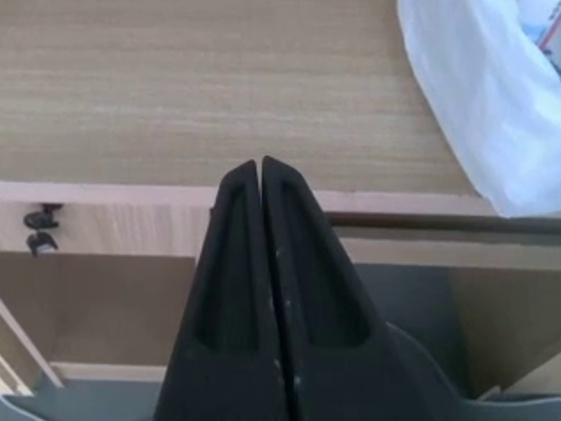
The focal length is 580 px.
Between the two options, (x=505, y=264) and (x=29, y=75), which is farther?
(x=505, y=264)

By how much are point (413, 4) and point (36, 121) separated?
1.169 ft

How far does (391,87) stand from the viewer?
1.840 feet

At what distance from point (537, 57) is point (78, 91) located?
0.362 m

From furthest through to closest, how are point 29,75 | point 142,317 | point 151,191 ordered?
point 142,317, point 29,75, point 151,191

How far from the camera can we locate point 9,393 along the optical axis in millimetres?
937

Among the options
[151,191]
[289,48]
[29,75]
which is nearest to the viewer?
[151,191]

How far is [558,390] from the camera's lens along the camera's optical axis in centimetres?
102.7

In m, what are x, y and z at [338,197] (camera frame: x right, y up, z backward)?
(0.045, 0.010, -0.488)

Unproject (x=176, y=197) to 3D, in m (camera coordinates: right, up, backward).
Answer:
(-0.086, 0.010, -0.473)

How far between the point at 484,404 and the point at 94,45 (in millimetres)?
937

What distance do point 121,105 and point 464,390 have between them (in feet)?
2.895

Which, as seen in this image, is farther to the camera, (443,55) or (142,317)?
(142,317)

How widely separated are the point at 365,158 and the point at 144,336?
0.642 metres

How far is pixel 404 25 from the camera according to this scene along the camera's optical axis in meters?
0.562

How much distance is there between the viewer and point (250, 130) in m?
0.509

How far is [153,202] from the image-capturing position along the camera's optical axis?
1.558ft

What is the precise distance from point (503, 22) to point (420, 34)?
0.387ft

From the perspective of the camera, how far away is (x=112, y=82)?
20.55 inches

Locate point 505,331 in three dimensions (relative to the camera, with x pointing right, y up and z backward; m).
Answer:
(0.360, -0.198, -1.018)

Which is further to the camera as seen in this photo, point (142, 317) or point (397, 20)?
point (142, 317)

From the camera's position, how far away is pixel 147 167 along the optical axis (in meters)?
0.473

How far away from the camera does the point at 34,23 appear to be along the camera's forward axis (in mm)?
556
